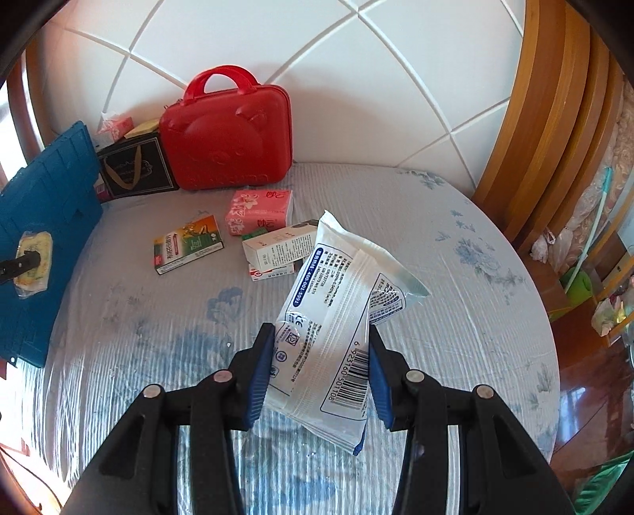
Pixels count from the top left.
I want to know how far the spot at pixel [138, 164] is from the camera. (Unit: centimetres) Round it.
47 centimetres.
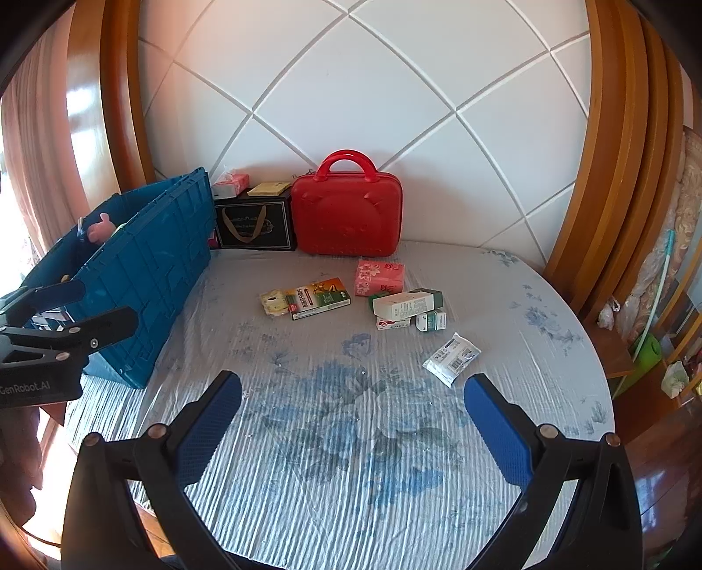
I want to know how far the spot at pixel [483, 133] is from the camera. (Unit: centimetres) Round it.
61 centimetres.
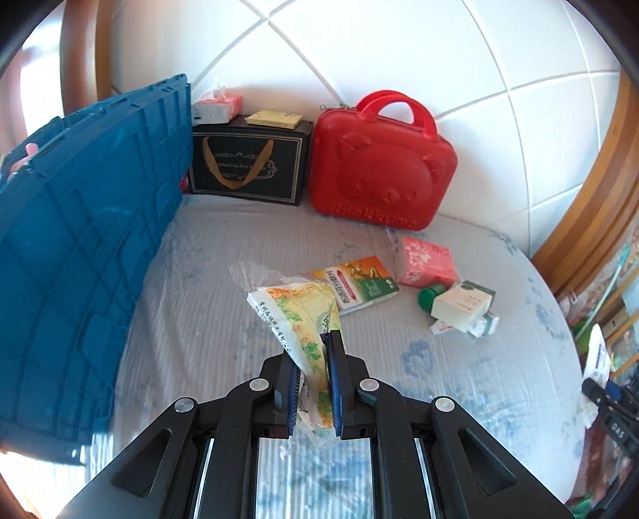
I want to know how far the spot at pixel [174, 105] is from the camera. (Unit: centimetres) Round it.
28 centimetres.
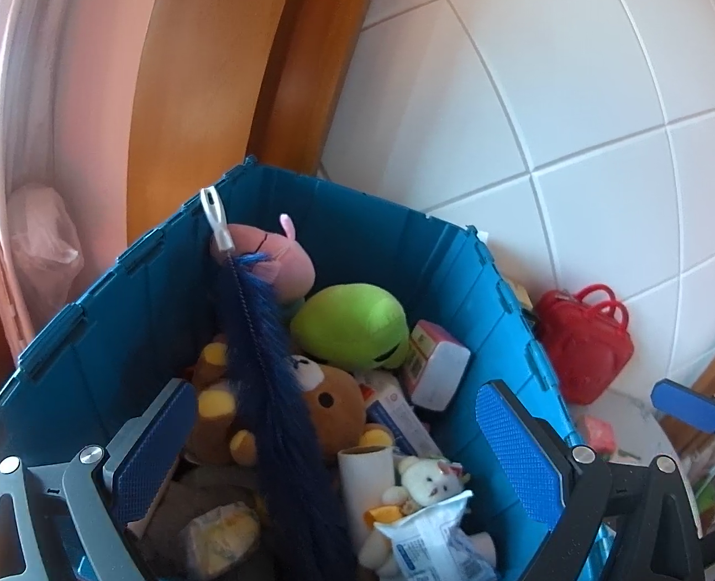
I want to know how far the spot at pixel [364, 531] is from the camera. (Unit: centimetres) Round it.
22 centimetres.
